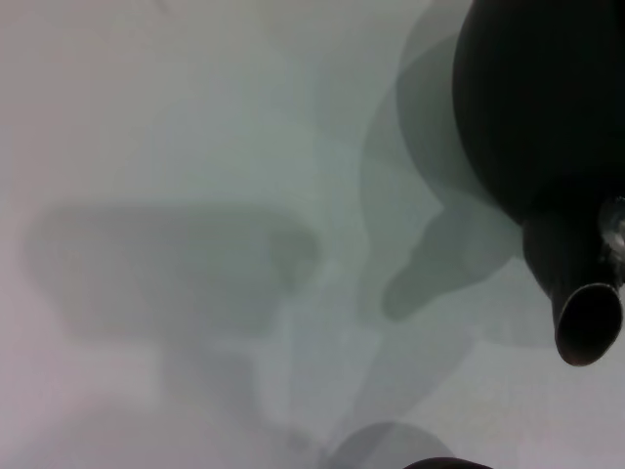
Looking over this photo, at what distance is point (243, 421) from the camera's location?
0.673ft

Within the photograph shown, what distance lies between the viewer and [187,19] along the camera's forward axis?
0.24m

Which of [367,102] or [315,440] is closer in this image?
[315,440]

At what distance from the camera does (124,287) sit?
0.21 m

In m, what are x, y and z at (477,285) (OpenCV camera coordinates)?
(0.063, 0.018, 0.221)

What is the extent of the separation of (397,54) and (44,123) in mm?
142

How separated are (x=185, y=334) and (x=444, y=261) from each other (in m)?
0.10

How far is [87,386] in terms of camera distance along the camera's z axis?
20.6 centimetres

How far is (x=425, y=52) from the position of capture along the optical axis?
24.4 cm

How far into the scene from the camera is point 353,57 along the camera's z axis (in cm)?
24.3

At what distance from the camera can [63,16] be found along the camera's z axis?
0.794 ft

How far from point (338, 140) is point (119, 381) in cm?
12.0

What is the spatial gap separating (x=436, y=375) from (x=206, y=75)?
0.14m

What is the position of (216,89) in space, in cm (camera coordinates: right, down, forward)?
(-3.6, -5.9, 23.7)

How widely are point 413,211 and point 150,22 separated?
0.427 feet

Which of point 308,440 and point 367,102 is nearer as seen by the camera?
point 308,440

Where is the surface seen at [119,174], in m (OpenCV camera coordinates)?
(-0.070, -0.024, 0.226)

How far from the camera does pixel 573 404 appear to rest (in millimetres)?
212

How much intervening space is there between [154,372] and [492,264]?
5.07 inches

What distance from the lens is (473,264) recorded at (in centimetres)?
22.3
